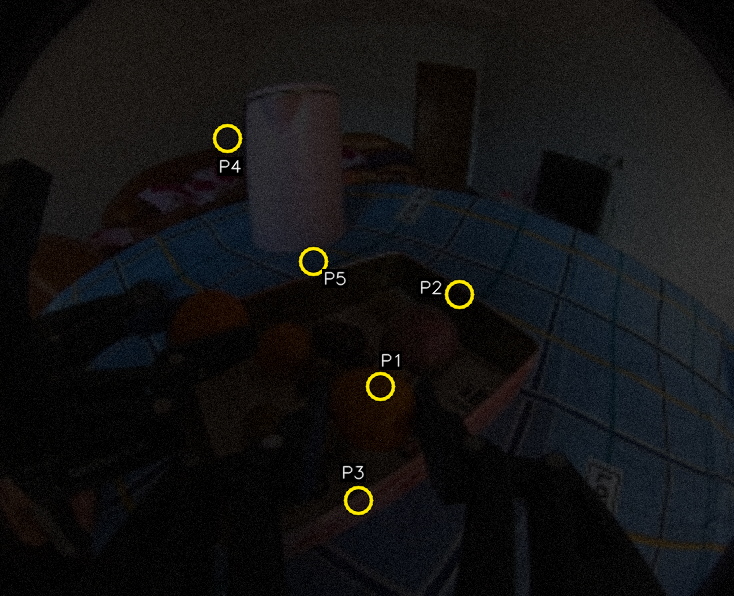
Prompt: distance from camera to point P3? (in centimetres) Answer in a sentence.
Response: It's about 8.7 centimetres away.

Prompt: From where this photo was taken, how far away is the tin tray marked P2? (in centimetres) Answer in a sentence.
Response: The tin tray marked P2 sits about 19.9 centimetres away.

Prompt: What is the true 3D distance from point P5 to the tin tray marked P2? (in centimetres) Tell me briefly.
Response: roughly 18.4 centimetres

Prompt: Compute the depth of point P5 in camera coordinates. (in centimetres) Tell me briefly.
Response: 31.9 centimetres from the camera.

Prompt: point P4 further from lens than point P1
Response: yes

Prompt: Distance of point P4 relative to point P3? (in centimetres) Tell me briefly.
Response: Looks like 434.3 centimetres.

